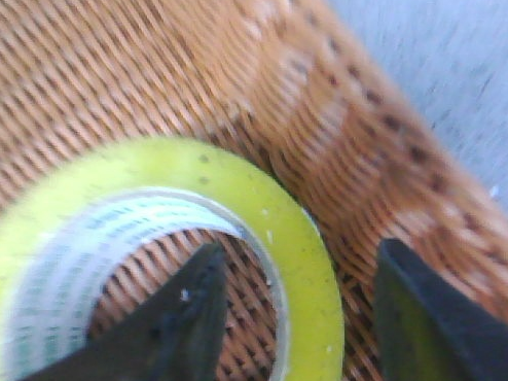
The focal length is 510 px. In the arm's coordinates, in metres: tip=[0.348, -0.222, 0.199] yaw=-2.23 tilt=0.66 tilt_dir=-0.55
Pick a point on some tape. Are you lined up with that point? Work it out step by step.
Tape: at (46, 260)
Where the gripper would land, going straight down: (297, 303)
Offset right in the picture ≈ -0.072 m
Offset up in the picture ≈ 0.011 m
Picture right, in the arm's axes = (cos(yaw), sin(yaw)) = (cos(-2.23), sin(-2.23)) = (-0.612, -0.790)
Picture up, in the arm's axes = (-sin(yaw), cos(yaw)) = (0.790, -0.612)
Move = offset right × picture right + offset up × picture up = -0.072 × (-0.612, -0.790) + 0.011 × (0.790, -0.612) = (0.053, 0.050) m
Goal = tip + move = (0.348, -0.222) + (0.053, 0.050) = (0.401, -0.172) m
Distance to move = √(0.053² + 0.050²) = 0.073 m
Lined up (within 0.02 m)? 0.073 ≥ 0.02, so no
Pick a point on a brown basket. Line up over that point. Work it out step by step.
Brown basket: at (106, 36)
Where the gripper would land, going straight down: (297, 303)
Offset right in the picture ≈ -0.086 m
Offset up in the picture ≈ 0.108 m
Picture right, in the arm's axes = (cos(yaw), sin(yaw)) = (cos(-2.23), sin(-2.23)) = (-0.612, -0.790)
Picture up, in the arm's axes = (-sin(yaw), cos(yaw)) = (0.790, -0.612)
Move = offset right × picture right + offset up × picture up = -0.086 × (-0.612, -0.790) + 0.108 × (0.790, -0.612) = (0.138, 0.002) m
Goal = tip + move = (0.348, -0.222) + (0.138, 0.002) = (0.486, -0.220) m
Distance to move = √(0.138² + 0.002²) = 0.138 m
Lined up to begin with (within 0.02 m)? 0.138 ≥ 0.02, so no
